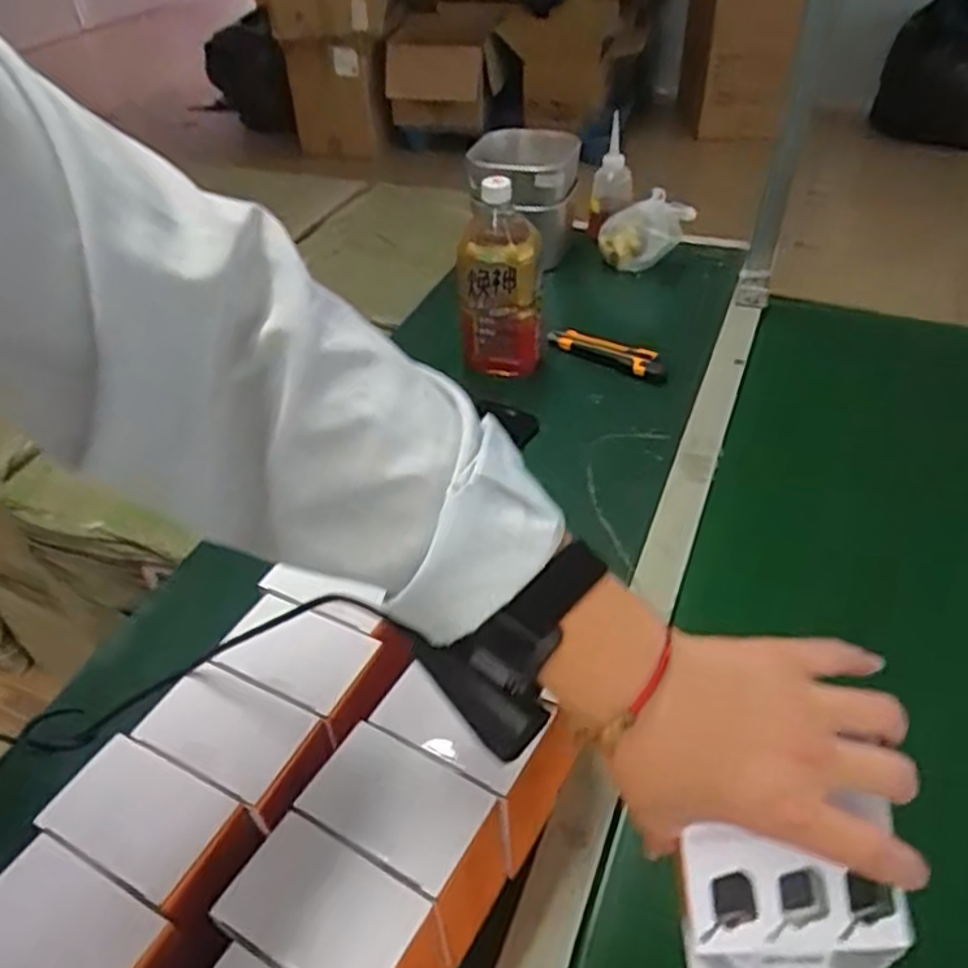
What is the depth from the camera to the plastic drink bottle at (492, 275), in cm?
89.0
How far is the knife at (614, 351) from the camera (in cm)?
94.5
